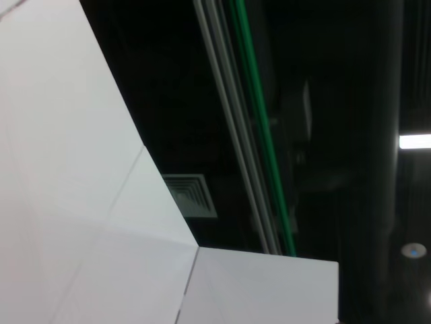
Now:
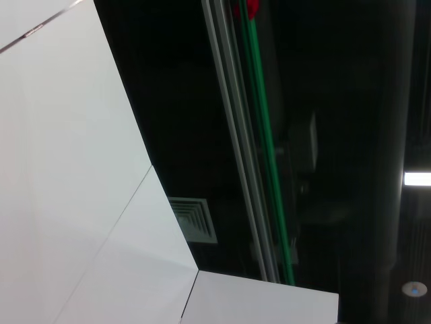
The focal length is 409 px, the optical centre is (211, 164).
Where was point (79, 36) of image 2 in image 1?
[58, 16]
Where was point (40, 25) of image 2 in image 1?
[14, 6]
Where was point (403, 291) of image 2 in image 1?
[402, 253]
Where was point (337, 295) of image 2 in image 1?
[336, 263]
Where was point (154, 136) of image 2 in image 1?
[146, 114]
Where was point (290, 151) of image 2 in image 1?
[285, 121]
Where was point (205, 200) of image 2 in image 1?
[202, 175]
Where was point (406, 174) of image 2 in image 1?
[401, 138]
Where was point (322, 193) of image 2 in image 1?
[318, 161]
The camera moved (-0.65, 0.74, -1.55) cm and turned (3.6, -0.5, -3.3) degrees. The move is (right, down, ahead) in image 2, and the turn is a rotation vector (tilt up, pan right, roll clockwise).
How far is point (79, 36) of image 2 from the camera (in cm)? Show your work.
Match in image 1: (58, 16)
Lens distortion: small
With the camera's turn undone = (58, 16) rotated by (-3.6, 0.5, 3.3) degrees = (73, 37)
Parallax in x = 73 - 79 = -6 px, too small to triangulate
Depth ≈ 75.5 cm
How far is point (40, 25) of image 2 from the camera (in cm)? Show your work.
Match in image 1: (14, 6)
Lens distortion: small
With the camera's turn undone = (14, 6) rotated by (-3.6, 0.5, 3.3) degrees = (31, 25)
Parallax in x = 31 - 40 = -9 px, too small to triangulate
Depth ≈ 66.8 cm
